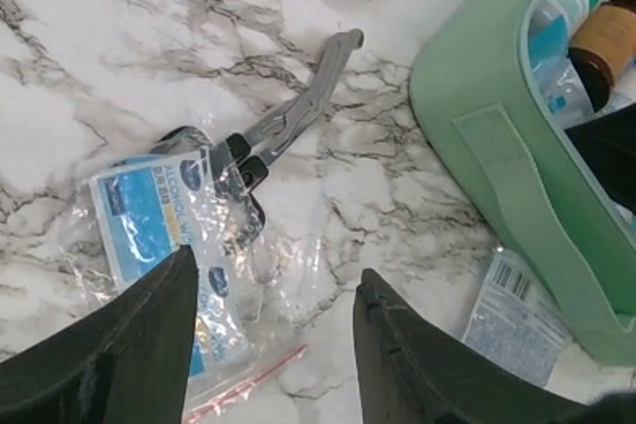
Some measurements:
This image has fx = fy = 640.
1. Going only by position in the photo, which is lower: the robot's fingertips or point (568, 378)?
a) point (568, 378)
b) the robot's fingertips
a
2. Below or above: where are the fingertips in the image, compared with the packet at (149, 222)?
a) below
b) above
a
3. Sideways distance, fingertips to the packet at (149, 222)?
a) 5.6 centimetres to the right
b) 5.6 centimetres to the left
b
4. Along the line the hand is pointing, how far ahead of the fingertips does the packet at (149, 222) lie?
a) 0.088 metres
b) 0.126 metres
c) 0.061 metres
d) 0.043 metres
a
